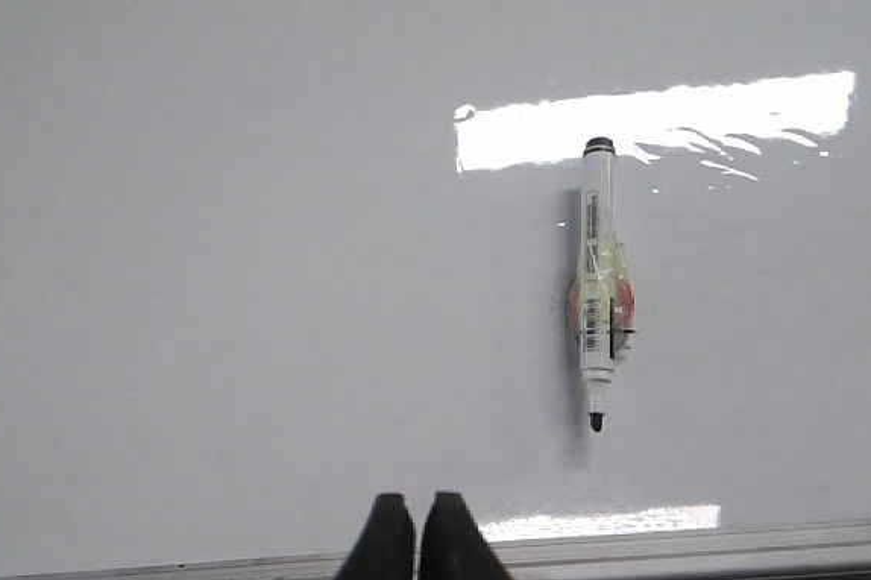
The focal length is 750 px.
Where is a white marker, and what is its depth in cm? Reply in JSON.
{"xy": [604, 325], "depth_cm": 32.1}
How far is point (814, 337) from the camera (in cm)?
34.3
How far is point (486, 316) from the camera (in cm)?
34.4
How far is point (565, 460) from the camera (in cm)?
32.6
